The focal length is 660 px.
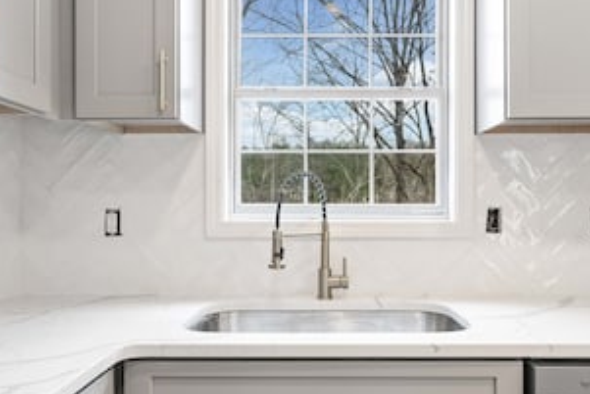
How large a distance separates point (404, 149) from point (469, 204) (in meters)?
0.35

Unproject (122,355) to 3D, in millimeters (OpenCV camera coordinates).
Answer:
(-416, 385, 1621)

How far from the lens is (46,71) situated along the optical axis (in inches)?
77.3

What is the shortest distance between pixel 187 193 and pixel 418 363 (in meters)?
1.12

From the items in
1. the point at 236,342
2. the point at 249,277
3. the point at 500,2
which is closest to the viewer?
the point at 236,342

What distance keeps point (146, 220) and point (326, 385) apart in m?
1.04

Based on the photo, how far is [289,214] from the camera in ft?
8.16

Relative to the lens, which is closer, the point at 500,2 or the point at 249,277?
the point at 500,2

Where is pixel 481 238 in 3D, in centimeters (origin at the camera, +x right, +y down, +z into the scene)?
(67, 15, 233)

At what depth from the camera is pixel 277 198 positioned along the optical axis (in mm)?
2532

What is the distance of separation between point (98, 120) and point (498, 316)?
4.49 ft

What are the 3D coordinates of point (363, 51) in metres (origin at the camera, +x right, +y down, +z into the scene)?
(0.27, -0.57, 2.56)

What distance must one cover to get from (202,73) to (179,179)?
1.28 feet

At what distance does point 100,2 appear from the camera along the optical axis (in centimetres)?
204

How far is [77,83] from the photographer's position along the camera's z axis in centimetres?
205

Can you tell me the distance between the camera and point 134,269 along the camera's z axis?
2407mm

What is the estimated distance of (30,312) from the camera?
6.76ft

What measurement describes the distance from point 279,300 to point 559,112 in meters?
1.11

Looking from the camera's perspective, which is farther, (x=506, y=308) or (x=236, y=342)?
(x=506, y=308)

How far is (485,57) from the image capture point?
7.24 feet

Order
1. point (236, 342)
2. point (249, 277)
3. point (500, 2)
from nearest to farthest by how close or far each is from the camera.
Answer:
point (236, 342), point (500, 2), point (249, 277)

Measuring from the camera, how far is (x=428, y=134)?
252 cm
